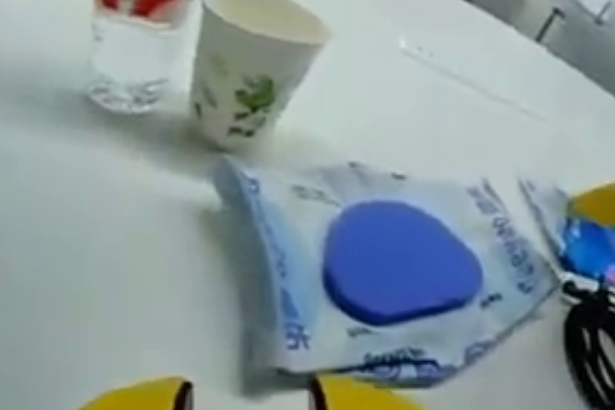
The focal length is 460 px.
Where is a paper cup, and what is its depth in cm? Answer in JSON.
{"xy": [262, 42], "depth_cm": 21.5}
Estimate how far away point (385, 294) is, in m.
0.218
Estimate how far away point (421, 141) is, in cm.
36.7
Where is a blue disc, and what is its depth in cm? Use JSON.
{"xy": [395, 268], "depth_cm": 23.2}
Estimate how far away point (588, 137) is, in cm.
61.8
